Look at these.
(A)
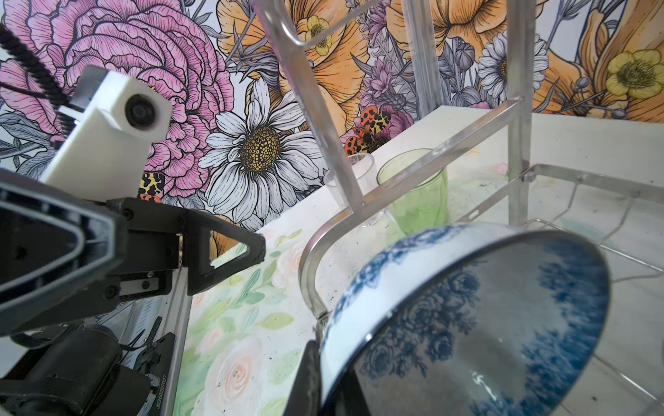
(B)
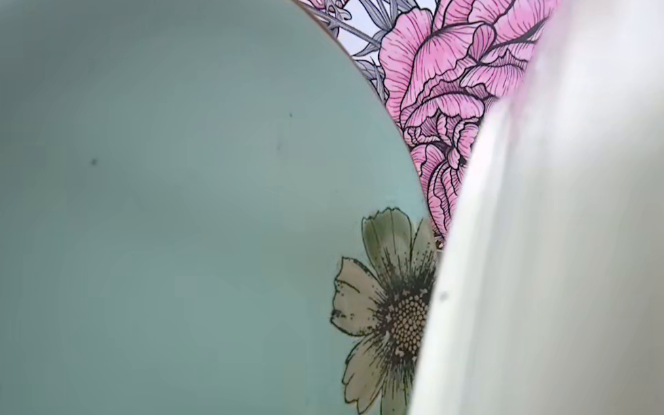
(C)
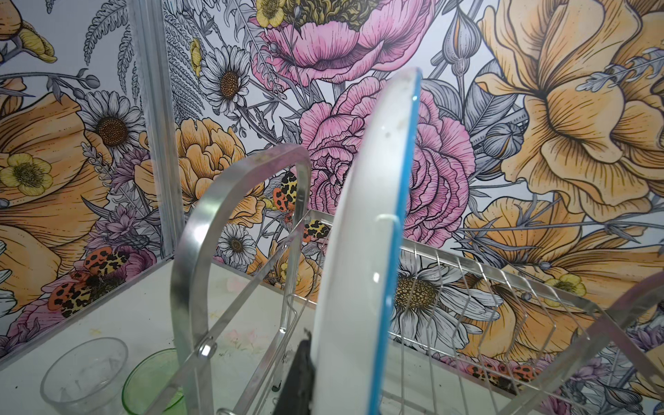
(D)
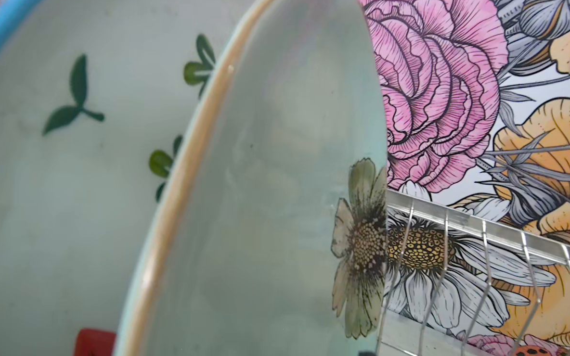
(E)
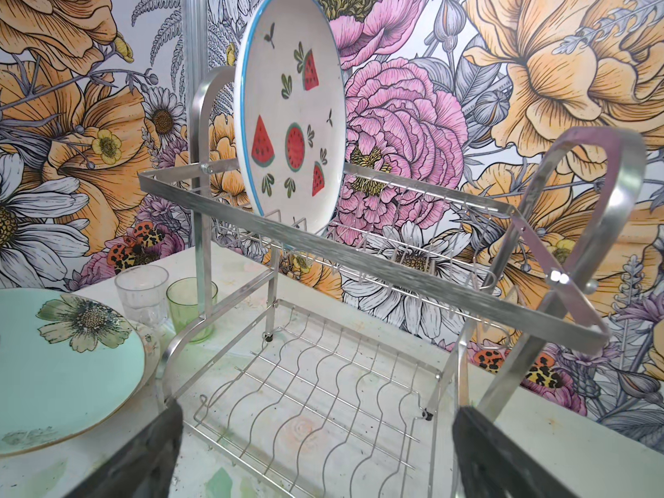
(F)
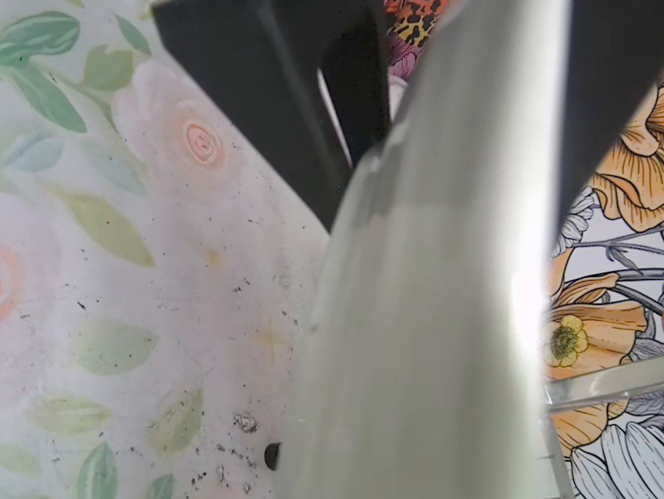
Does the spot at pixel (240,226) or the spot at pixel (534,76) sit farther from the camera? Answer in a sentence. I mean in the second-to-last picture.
Between the spot at pixel (534,76) and the spot at pixel (240,226), the one that lies farther from the camera is the spot at pixel (534,76).
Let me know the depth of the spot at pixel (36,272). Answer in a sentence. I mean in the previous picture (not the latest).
Relative to the camera, the spot at pixel (36,272) sits at a depth of 20.9 inches.
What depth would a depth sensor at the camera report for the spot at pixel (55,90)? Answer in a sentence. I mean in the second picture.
Looking through the camera, the spot at pixel (55,90) is about 3.5 inches away.
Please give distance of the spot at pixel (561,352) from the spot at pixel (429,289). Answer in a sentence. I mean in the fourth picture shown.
The real-world distance between the spot at pixel (561,352) and the spot at pixel (429,289) is approximately 7.5 inches.
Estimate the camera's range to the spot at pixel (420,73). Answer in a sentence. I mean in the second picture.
The camera is separated from the spot at pixel (420,73) by 18.9 inches.
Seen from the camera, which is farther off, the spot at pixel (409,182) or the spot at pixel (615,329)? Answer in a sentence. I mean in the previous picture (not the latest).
Between the spot at pixel (409,182) and the spot at pixel (615,329), the one lying at greater depth is the spot at pixel (615,329).
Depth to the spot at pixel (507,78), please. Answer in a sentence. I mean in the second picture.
Along the camera's viewing axis, the spot at pixel (507,78) is 16.7 inches out.
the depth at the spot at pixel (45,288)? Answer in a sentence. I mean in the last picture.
The spot at pixel (45,288) is at a depth of 9.5 inches.
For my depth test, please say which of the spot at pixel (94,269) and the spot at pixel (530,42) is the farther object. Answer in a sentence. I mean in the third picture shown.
Depth comparison of the spot at pixel (94,269) and the spot at pixel (530,42): the farther is the spot at pixel (94,269).
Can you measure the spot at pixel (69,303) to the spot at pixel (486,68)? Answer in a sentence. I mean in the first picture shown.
Measured in 3D, the distance from the spot at pixel (69,303) to the spot at pixel (486,68) is 26.3 inches.
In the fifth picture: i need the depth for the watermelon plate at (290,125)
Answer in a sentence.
The watermelon plate at (290,125) sits 10.4 inches from the camera.
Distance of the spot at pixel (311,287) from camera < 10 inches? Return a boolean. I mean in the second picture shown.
True
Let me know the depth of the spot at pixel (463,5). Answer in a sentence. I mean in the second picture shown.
The spot at pixel (463,5) sits 17.1 inches from the camera.
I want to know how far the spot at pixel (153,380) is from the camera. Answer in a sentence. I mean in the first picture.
Looking through the camera, the spot at pixel (153,380) is about 13.3 inches away.
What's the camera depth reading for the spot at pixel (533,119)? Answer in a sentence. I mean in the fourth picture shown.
Relative to the camera, the spot at pixel (533,119) sits at a depth of 14.9 inches.
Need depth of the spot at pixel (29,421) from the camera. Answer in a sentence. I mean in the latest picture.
In camera coordinates, the spot at pixel (29,421) has a depth of 8.3 inches.
